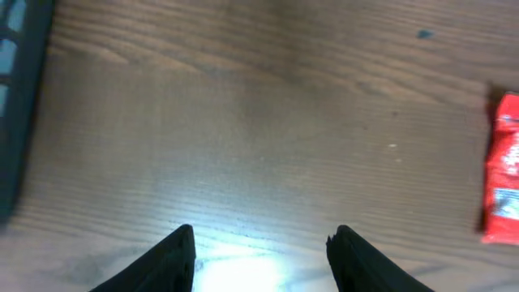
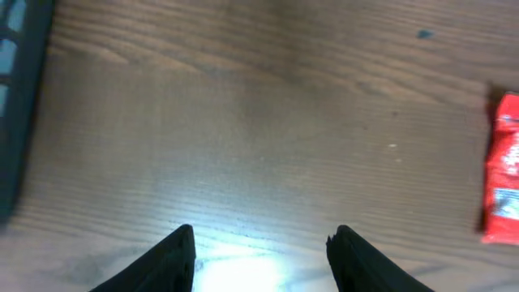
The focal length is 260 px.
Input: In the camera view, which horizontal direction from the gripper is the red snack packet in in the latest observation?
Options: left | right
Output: right
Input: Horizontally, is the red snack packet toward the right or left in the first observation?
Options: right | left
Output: right
